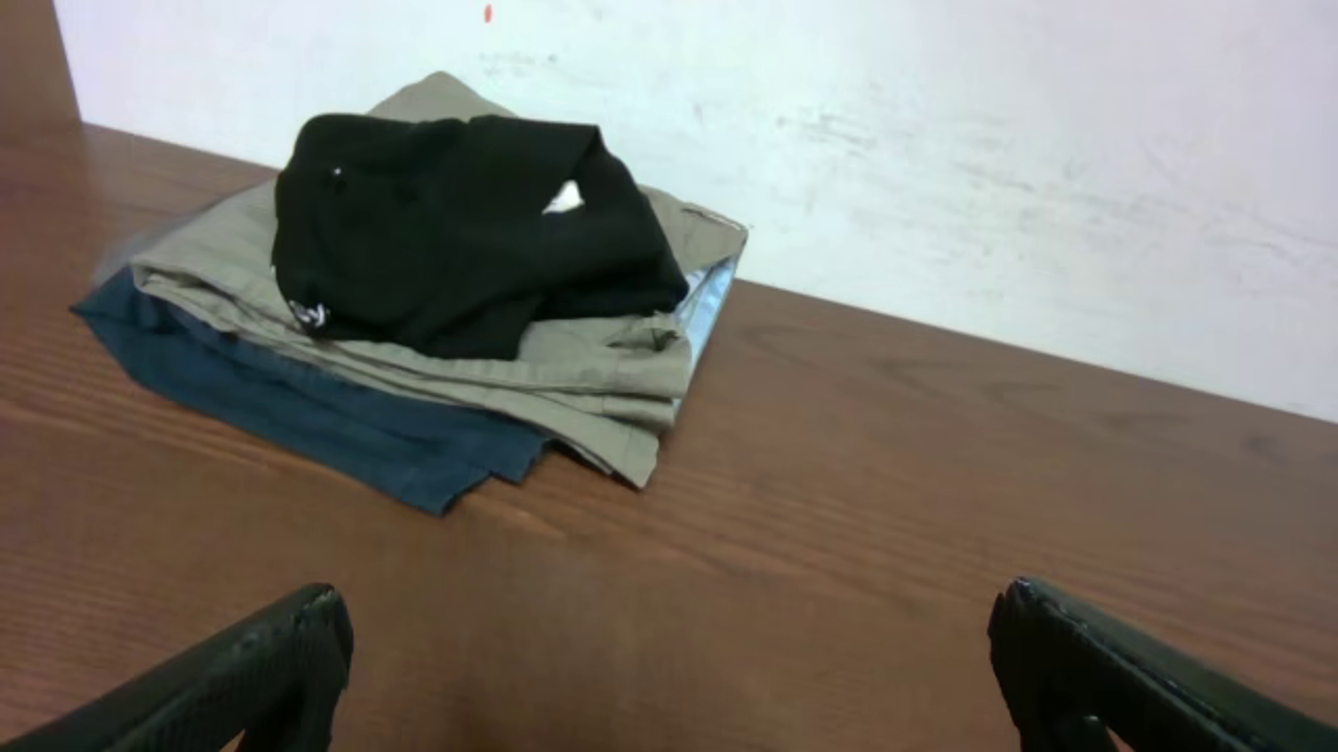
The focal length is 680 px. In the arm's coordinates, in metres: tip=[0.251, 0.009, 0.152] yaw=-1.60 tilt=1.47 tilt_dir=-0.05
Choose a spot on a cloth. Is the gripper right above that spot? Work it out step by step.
Cloth: at (425, 257)
Going straight down, the gripper lands: below the image
Gap right in the image ≈ -0.107 m
Gap up in the image ≈ 0.247 m
Image right, in the arm's axes = (cos(yaw), sin(yaw)) = (cos(-1.60), sin(-1.60)) = (-0.029, -1.000)
Image up, in the arm's axes = (-sin(yaw), cos(yaw)) = (1.000, -0.029)
Move = gap right * image right + gap up * image up = -0.107 * (-0.029, -1.000) + 0.247 * (1.000, -0.029) = (0.250, 0.100) m
Target = tip + move = (0.251, 0.009) + (0.250, 0.100) = (0.501, 0.109) m
Distance to move = sqrt(0.250^2 + 0.100^2) = 0.269 m
Lined up (within 0.02 m)? 0.269 >= 0.02, so no
